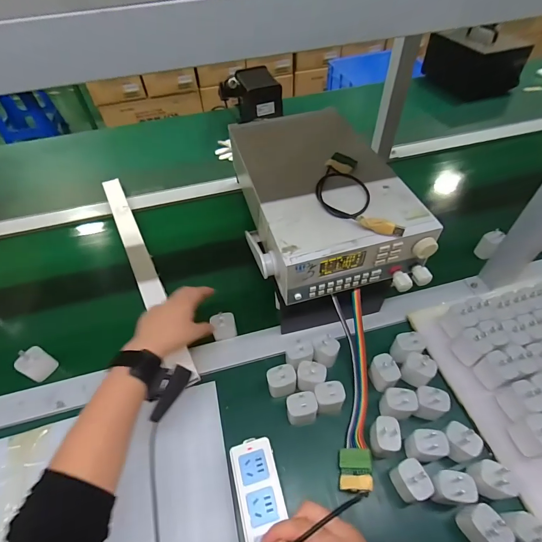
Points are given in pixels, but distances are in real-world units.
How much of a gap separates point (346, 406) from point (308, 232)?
0.264m

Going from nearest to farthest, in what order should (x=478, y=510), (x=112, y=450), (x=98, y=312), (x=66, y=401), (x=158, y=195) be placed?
1. (x=112, y=450)
2. (x=478, y=510)
3. (x=66, y=401)
4. (x=158, y=195)
5. (x=98, y=312)

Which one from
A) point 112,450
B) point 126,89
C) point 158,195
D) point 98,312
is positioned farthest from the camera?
point 126,89

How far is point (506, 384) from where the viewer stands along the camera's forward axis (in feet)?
1.445

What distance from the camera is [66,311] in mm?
1130

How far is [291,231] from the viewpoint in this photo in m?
0.423

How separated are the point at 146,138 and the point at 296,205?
2.168ft

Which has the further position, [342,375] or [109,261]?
[109,261]

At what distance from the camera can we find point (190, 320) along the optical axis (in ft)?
1.559

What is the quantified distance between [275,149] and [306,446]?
441 mm

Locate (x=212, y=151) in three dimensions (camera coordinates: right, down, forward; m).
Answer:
(-0.163, -0.336, 0.912)

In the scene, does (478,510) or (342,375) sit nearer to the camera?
(478,510)

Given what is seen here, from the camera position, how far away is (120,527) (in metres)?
0.388

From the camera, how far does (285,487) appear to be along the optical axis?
423mm

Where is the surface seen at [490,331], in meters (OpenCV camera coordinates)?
(0.318, 0.087, 0.471)

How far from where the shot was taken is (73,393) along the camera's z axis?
51.1cm

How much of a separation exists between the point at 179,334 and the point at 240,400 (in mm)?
135

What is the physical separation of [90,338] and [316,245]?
109.2 centimetres

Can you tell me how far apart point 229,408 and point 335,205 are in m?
0.329

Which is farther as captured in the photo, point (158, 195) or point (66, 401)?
point (158, 195)

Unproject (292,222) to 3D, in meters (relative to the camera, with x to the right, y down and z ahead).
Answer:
(0.028, -0.065, 0.433)

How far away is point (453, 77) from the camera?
1095 mm

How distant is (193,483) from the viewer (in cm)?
42.6
